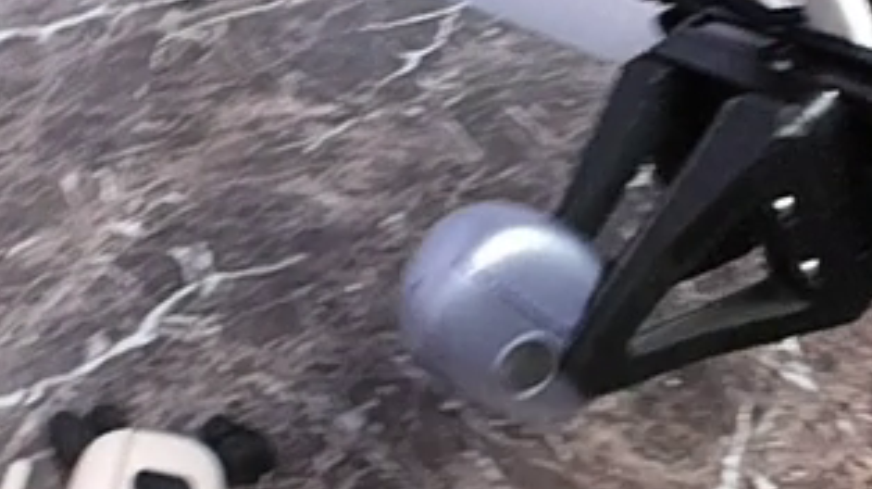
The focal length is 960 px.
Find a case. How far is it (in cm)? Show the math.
Location: (498, 312)
Edges: (480, 404), (513, 204)
Size in pixels = sqrt((513 - 480)**2 + (404 - 204)**2) = 203 px
Actual size ~ 5.0 cm
Depth = focal length * actual size / size in pixels = 960 * 5.0 / 203 = 23.6 cm
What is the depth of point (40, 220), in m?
0.35
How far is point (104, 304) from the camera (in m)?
0.33
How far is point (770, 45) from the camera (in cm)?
23.1
